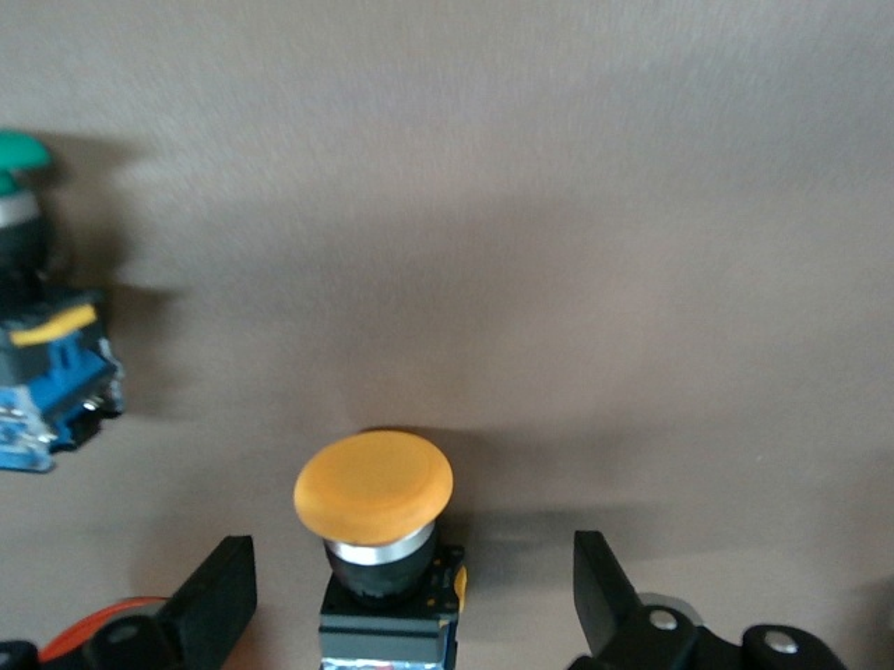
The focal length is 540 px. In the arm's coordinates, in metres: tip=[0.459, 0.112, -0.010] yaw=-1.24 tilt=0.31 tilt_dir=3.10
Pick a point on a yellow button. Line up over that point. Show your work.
Yellow button: at (373, 538)
Going straight down, the gripper lands at: (417, 545)
Error right in the image ≈ -0.003 m
Error up in the image ≈ 0.032 m
Image right, in the arm's axes = (cos(yaw), sin(yaw)) = (cos(-1.24), sin(-1.24)) = (0.325, -0.946)
Image up, in the arm's axes = (-sin(yaw), cos(yaw)) = (0.946, 0.325)
Move = error right × image right + error up × image up = -0.003 × (0.325, -0.946) + 0.032 × (0.946, 0.325) = (0.029, 0.013) m
New position = tip + move = (0.459, 0.112) + (0.029, 0.013) = (0.488, 0.125) m
Distance to move = √(0.029² + 0.013²) = 0.032 m
Lined up already (within 0.02 m)? 0.032 ≥ 0.02, so no
